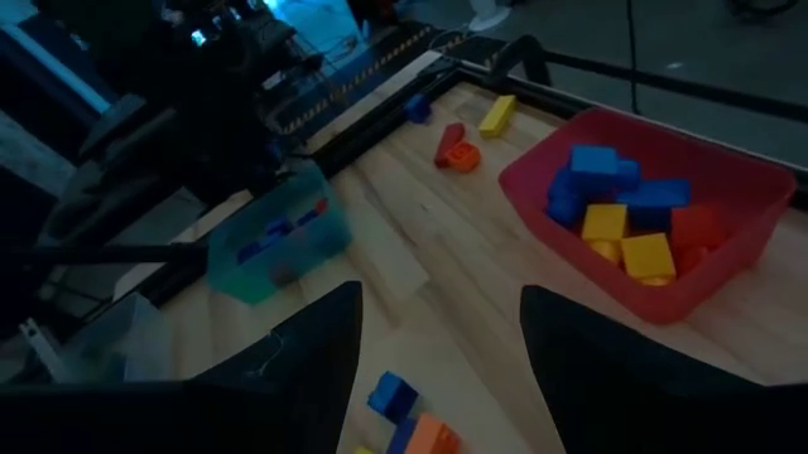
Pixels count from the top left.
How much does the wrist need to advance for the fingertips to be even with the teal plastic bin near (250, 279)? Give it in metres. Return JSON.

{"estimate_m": 0.357}

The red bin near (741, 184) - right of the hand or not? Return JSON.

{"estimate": true}

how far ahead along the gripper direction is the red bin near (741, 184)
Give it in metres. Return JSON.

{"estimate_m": 0.193}

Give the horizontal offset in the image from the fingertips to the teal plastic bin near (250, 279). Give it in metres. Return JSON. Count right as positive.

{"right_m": -0.205}

